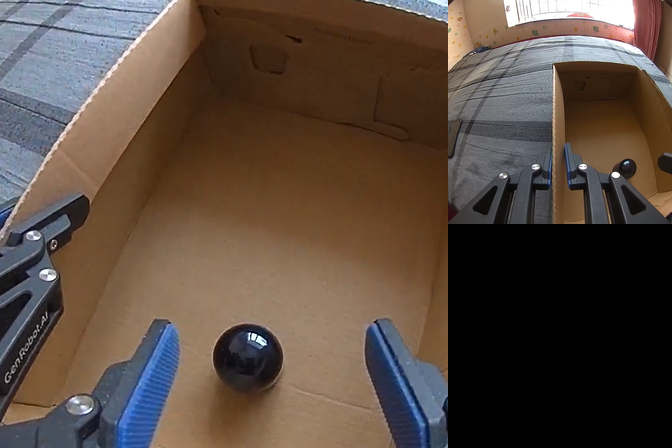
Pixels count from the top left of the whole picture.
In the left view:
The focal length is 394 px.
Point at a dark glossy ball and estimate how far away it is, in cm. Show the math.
Location: (248, 356)
Edge pixels: (213, 364), (282, 351)
Span in pixels = sqrt((282 - 213)^2 + (364 - 351)^2) = 70 px
Actual span: about 3.7 cm
Depth = focal length * actual span / span in pixels = 394 * 3.7 / 70 = 20.8 cm
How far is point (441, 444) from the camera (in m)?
0.067
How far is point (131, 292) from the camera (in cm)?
25.3
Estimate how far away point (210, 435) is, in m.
0.213
